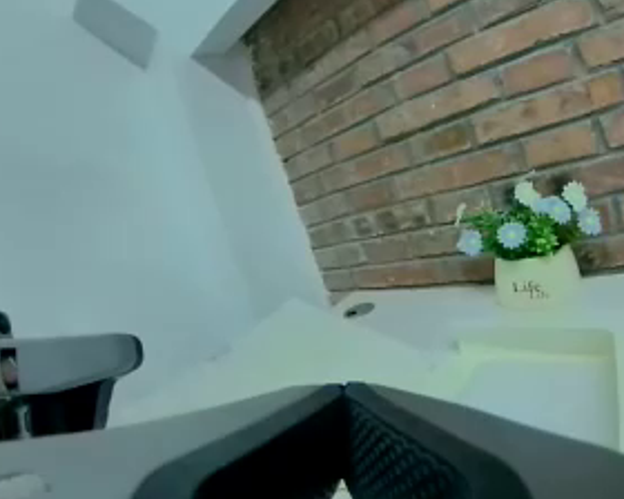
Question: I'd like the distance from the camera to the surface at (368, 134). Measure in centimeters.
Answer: From the lens, the surface at (368, 134) is about 62.0 cm away.

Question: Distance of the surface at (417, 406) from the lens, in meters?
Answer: Measured from the camera, the surface at (417, 406) is 0.089 m away.

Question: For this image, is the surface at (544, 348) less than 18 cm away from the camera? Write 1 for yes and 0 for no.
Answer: 0

